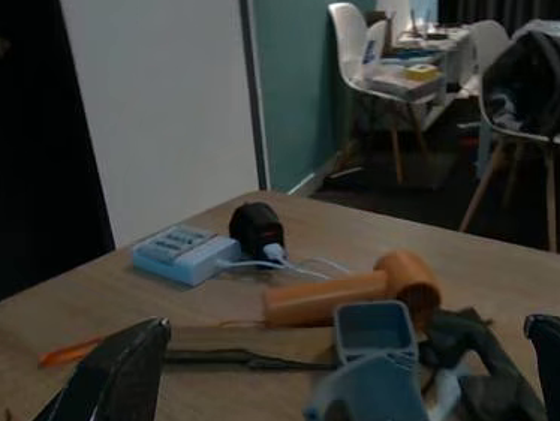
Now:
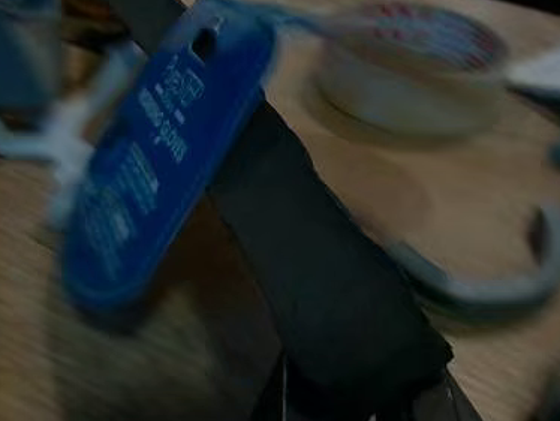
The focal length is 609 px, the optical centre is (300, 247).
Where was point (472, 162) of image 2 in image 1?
out of view
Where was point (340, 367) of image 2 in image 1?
out of view
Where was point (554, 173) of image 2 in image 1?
out of view
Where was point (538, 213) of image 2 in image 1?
out of view
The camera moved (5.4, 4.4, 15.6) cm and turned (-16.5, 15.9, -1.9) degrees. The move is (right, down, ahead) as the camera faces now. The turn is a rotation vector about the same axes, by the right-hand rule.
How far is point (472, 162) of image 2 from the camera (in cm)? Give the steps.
Same point in image 1: out of view, so can't triangulate
Depth by eye ≈ 23.2 cm
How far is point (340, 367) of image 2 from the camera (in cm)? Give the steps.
Same point in image 1: out of view, so can't triangulate
Depth by eye ≈ 8.0 cm
